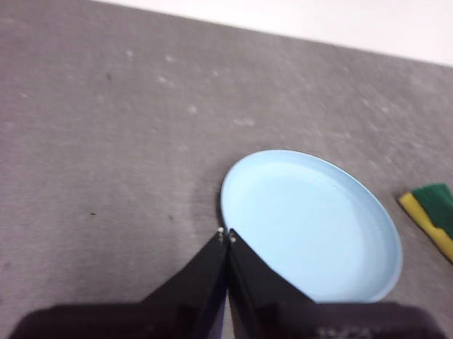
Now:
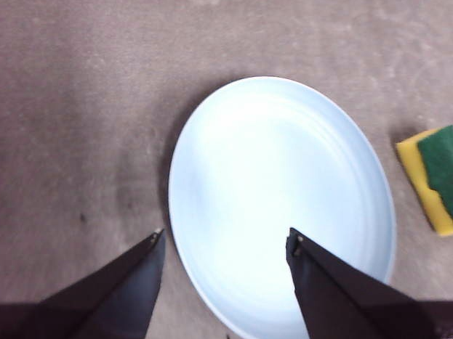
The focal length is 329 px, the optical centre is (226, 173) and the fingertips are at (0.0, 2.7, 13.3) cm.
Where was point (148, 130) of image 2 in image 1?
[210, 179]
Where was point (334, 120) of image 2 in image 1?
[339, 176]
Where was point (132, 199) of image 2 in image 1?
[199, 212]
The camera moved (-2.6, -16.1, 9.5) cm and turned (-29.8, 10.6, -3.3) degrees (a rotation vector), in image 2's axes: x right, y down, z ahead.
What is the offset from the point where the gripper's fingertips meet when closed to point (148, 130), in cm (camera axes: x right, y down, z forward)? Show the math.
Match in image 1: (210, 179)
Lens distortion: small
Corrected for the turn = (210, 179) rotated by (29.8, -10.6, 3.3) degrees = (145, -14)
Shift in y = -14 - 130 = -144 px
Pixels from centre = -14 - 173 = -187 px
Depth = (focal length × move down - pixels from centre × move ahead) / shift = (329 × (-16.1) - (-187) × 9.5) / (-144) = (-5296.9 - (-1776.5)) / (-144) = -3520.4 / (-144) = 24.4 cm
Right of the camera = (x - centre x) × depth / focal length = (148 - 226) × 24.4 / 329 = -5.8 cm
Down from the camera = (y - centre y) × depth / focal length = (130 - 173) × 24.4 / 329 = -3.2 cm
From the fingertips = (right, down, depth) - fingertips = (-5.8, -3.2, 24.4) - (0.0, 2.7, 13.3) = (-5.8, -5.9, 11.1) cm
Between the fingers? no
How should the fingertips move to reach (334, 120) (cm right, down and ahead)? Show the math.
Match in image 1: (339, 176)
Lens distortion: small
Corrected for the turn = (339, 176) rotated by (29.8, -10.6, 3.3) degrees = (289, -1)
Shift in y = -1 - 120 = -121 px
Pixels from centre = -1 - 173 = -174 px
Depth = (focal length × move down - pixels from centre × move ahead) / shift = (329 × (-16.1) - (-174) × 9.5) / (-121) = (-5296.9 - (-1653)) / (-121) = -3643.9 / (-121) = 30.1 cm
Right of the camera = (x - centre x) × depth / focal length = (334 - 226) × 30.1 / 329 = 9.9 cm
Down from the camera = (y - centre y) × depth / focal length = (120 - 173) × 30.1 / 329 = -4.8 cm
From the fingertips = (right, down, depth) - fingertips = (9.9, -4.8, 30.1) - (0.0, 2.7, 13.3) = (9.9, -7.5, 16.8) cm
Between the fingers? no
